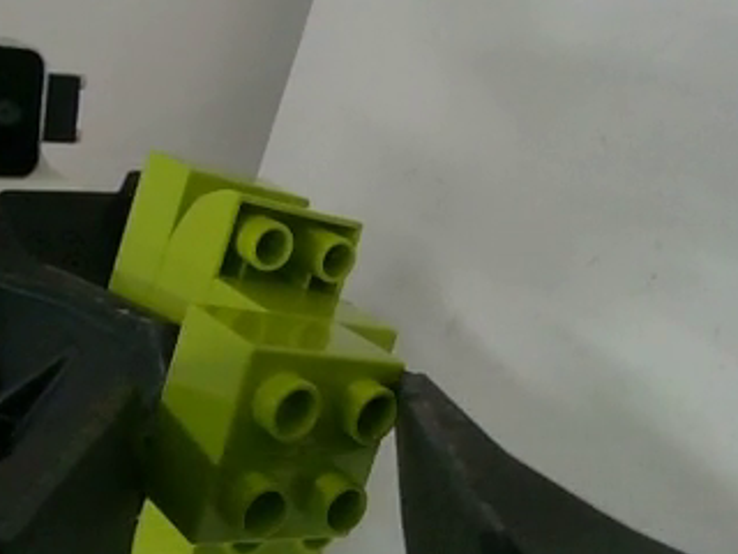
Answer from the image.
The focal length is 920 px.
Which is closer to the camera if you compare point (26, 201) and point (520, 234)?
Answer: point (26, 201)
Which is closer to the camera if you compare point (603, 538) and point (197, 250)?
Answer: point (603, 538)
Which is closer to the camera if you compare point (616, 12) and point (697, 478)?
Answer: point (697, 478)
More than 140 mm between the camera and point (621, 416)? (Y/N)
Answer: Y
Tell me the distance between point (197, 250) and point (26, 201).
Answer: roughly 114 mm
